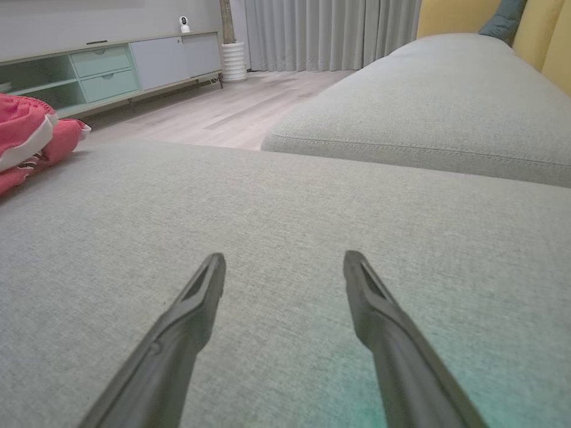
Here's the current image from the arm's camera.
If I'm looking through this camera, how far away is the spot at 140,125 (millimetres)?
approx. 2011 millimetres
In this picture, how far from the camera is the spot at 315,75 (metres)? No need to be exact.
approx. 3.32 metres
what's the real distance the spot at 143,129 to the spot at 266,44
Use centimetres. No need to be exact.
approx. 245 centimetres
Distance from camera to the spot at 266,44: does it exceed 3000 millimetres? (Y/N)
Y
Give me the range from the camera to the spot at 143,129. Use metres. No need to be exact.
approx. 1.92 metres
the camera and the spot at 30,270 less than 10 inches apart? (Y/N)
Y
